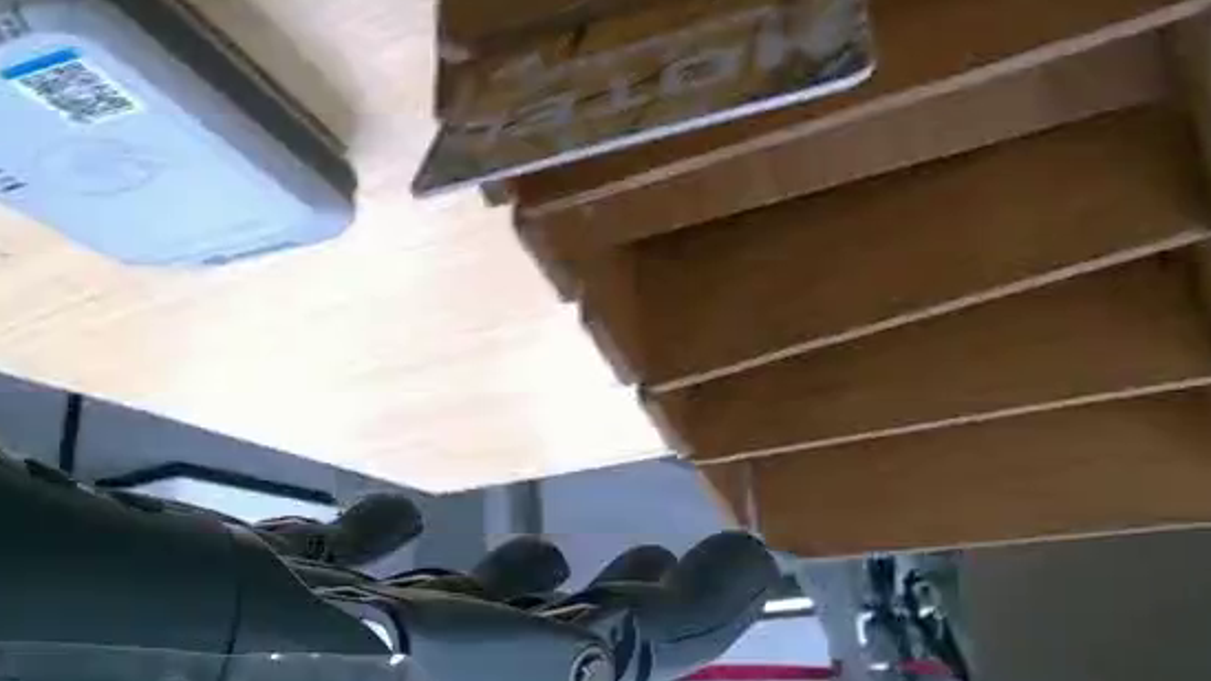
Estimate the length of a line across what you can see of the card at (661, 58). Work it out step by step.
True span ~ 5.6 cm
Opposite edges: (440, 116), (869, 4)
Apparent span = sqrt((869 - 440)**2 + (116 - 4)**2) = 443 px
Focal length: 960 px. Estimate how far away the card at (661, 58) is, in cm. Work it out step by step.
Distance from the camera = focal length * true span / apparent span = 960 * 5.6 / 443 = 12.1 cm
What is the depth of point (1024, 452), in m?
0.203
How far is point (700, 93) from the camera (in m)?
0.104
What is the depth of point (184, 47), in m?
0.237
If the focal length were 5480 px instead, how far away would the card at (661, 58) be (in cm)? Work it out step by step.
Distance from the camera = focal length * true span / apparent span = 5480 * 5.6 / 443 = 69.3 cm
